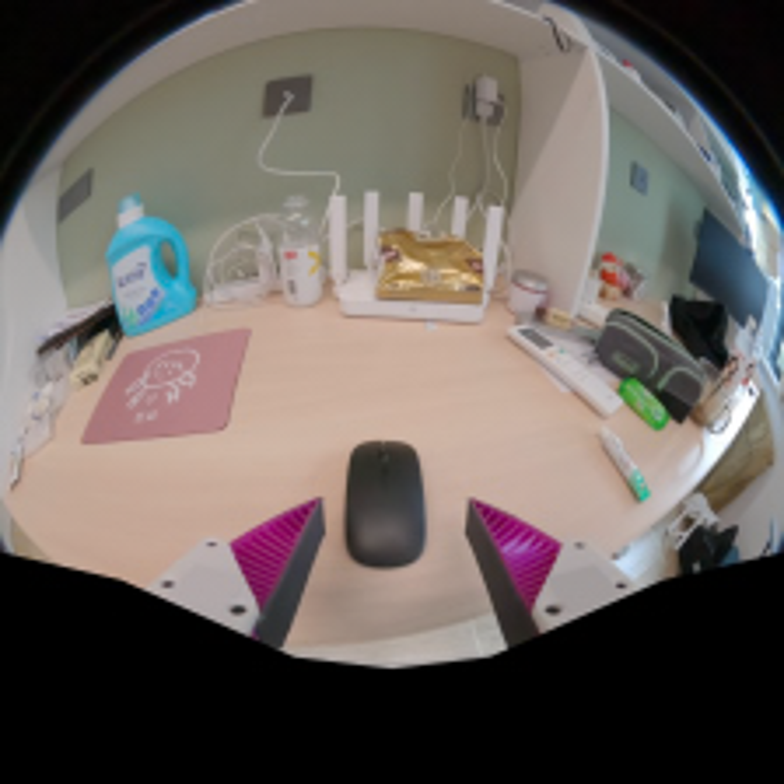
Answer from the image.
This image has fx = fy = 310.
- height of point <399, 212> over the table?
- 134 mm
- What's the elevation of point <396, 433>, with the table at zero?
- 0 mm
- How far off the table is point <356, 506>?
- 22 mm
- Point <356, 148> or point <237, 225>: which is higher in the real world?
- Point <356, 148>
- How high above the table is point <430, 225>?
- 110 mm
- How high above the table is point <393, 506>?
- 24 mm
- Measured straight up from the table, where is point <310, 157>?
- 255 mm
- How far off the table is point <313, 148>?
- 275 mm
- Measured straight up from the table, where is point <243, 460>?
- 0 mm
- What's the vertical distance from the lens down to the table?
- 221 mm
